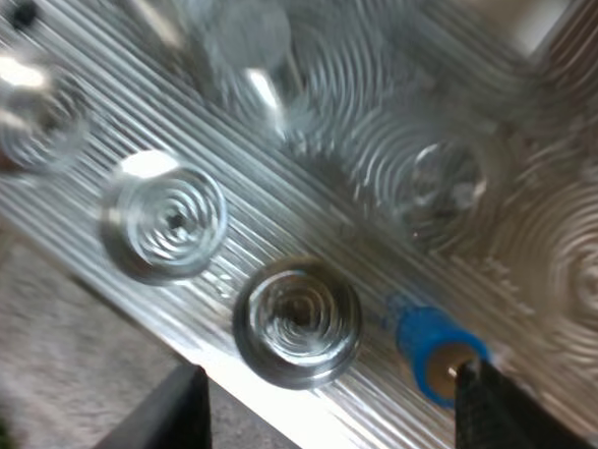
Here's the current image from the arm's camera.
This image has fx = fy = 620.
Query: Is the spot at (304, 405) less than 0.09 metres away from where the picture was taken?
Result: nope
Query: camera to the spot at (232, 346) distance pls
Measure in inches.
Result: ~7.6 inches
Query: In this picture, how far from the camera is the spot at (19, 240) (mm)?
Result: ~197 millimetres
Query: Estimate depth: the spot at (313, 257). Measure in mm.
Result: ~194 millimetres
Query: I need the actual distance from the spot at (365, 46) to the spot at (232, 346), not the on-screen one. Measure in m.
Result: ~0.104 metres
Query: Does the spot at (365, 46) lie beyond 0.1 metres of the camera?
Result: yep
